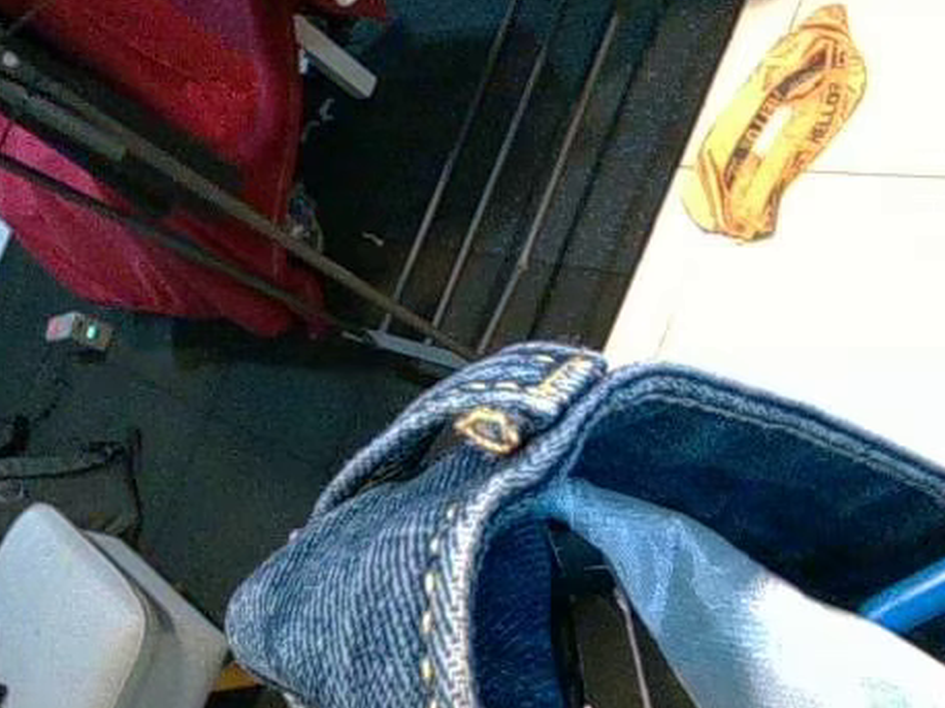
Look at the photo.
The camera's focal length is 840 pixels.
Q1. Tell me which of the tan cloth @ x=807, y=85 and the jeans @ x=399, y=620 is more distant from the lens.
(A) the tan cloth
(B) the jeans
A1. A

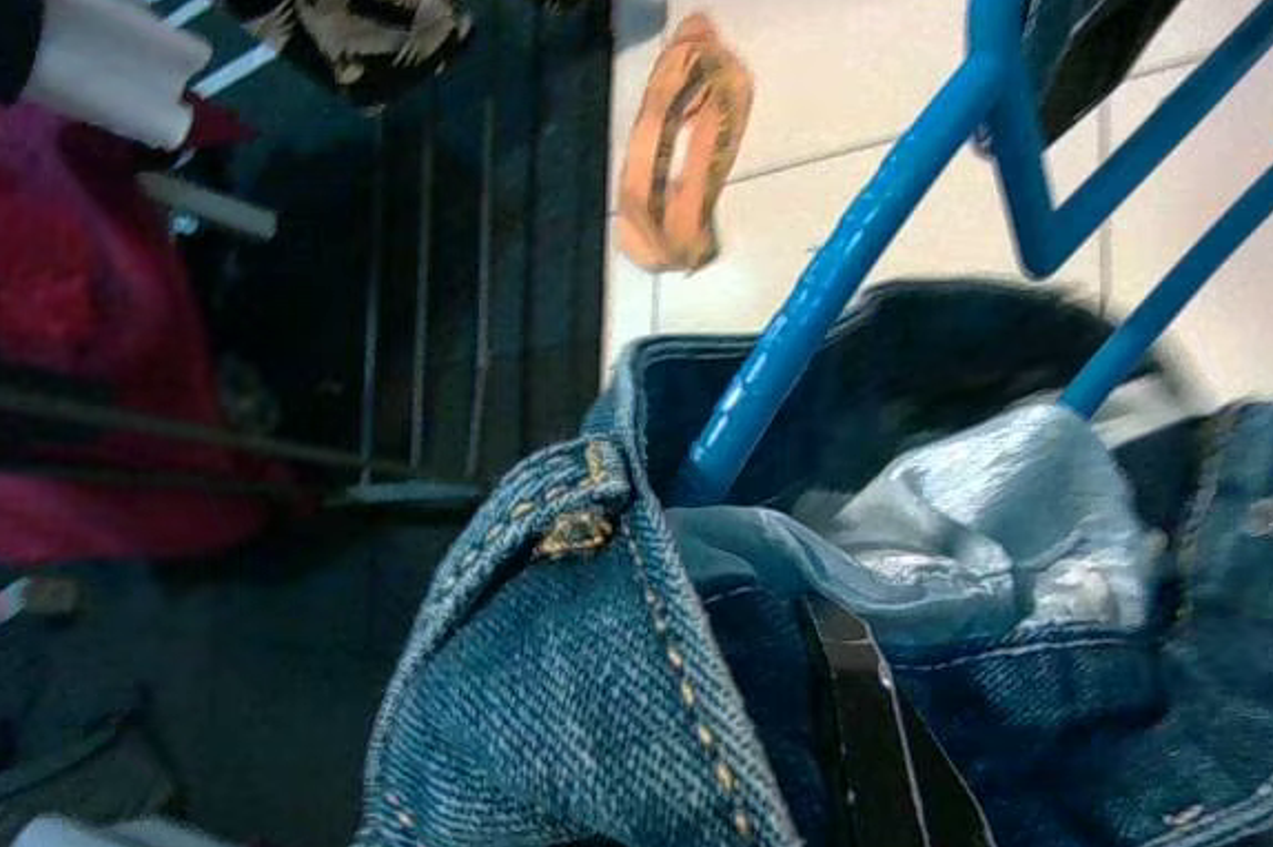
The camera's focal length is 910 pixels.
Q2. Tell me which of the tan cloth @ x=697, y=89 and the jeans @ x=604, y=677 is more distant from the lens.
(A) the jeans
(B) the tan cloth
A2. B

